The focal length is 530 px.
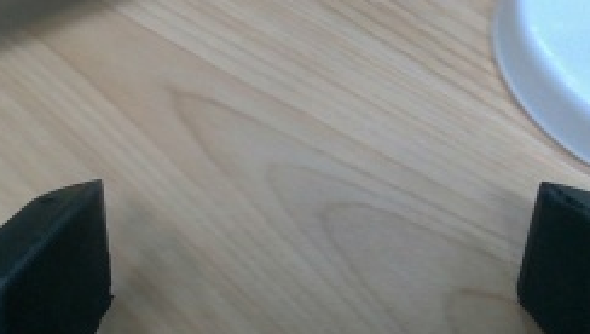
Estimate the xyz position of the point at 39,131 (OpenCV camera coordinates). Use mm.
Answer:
(-60, -8, 120)

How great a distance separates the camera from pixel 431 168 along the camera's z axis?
0.382 feet

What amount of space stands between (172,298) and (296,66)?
64mm

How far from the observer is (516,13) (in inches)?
5.10

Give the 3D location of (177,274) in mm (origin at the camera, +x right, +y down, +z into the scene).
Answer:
(-24, 22, 103)

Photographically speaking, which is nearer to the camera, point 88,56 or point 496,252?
point 496,252

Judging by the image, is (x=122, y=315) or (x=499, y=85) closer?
(x=122, y=315)

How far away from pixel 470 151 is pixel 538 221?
3.6 centimetres

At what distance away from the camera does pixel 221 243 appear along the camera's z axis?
0.351 ft

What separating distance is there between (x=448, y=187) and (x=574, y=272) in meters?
0.038

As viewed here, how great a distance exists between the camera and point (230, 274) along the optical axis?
0.103 metres

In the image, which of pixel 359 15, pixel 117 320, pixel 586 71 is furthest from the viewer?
pixel 359 15

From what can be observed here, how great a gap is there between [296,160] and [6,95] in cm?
7.3

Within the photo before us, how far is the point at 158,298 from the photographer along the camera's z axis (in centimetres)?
10.1

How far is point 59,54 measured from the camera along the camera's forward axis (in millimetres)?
132

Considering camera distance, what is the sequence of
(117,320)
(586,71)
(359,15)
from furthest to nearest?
(359,15) > (586,71) > (117,320)

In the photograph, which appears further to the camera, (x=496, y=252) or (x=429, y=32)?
(x=429, y=32)

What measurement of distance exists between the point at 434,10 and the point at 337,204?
63 mm

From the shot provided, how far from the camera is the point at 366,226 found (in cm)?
10.9

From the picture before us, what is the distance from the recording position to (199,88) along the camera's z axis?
0.127 m

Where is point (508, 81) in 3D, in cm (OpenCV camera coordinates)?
(5.0, -2.0, 12.8)

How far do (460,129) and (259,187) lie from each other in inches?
1.87

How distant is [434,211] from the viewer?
0.111 metres
